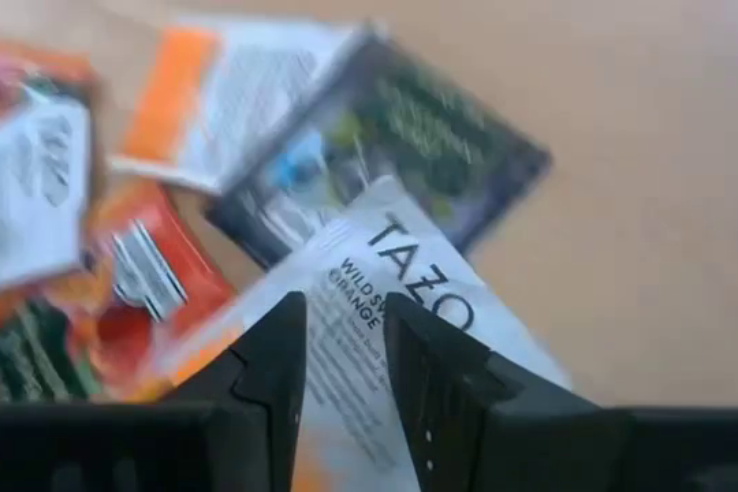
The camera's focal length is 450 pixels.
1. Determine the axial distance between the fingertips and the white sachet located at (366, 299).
Something like 0.5 inches.
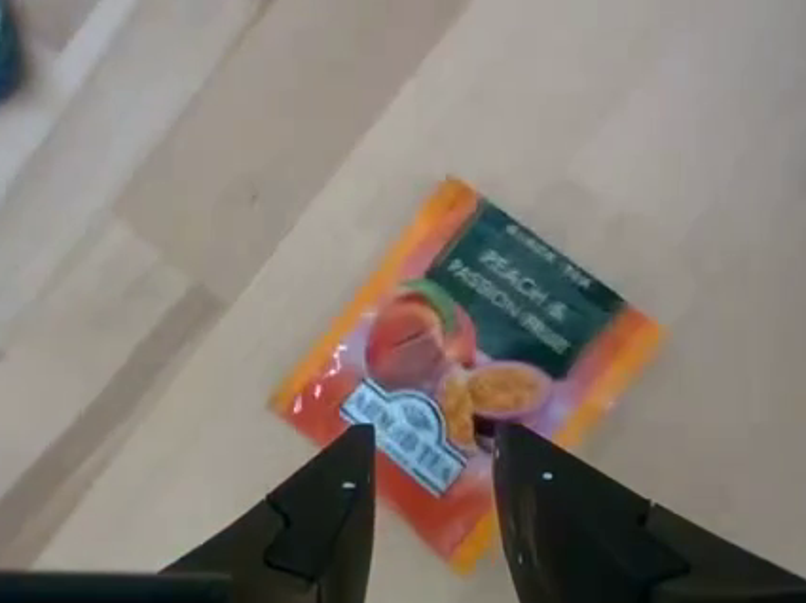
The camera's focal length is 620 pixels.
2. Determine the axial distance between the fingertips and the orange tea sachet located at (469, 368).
Something like 1.4 inches.
